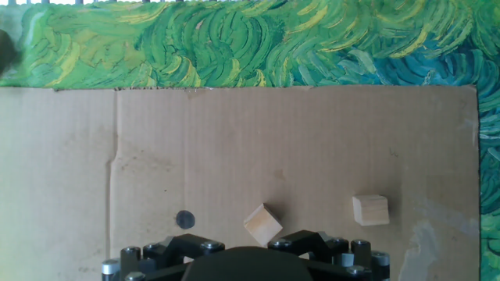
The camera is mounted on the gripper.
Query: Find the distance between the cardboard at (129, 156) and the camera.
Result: 413 millimetres
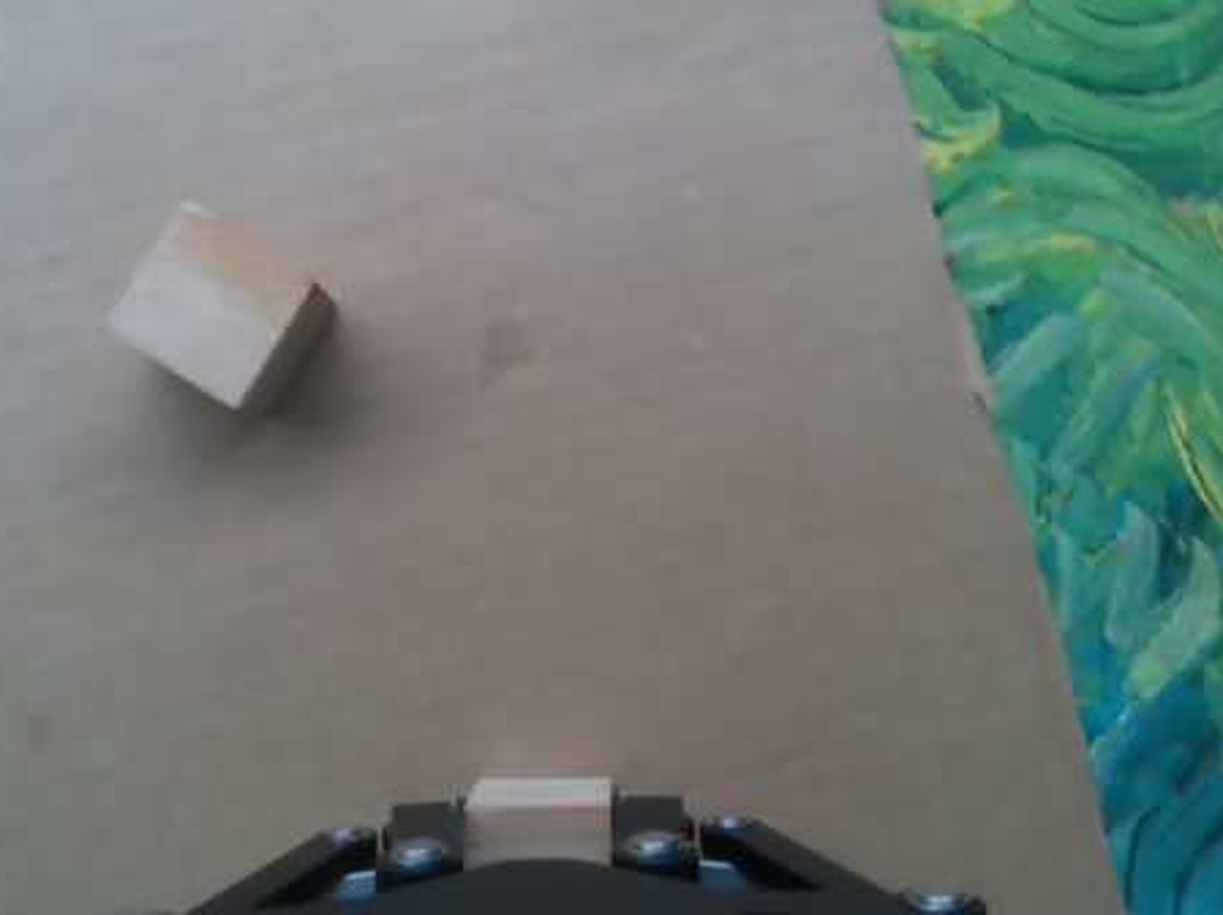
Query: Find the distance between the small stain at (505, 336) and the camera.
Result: 276 millimetres
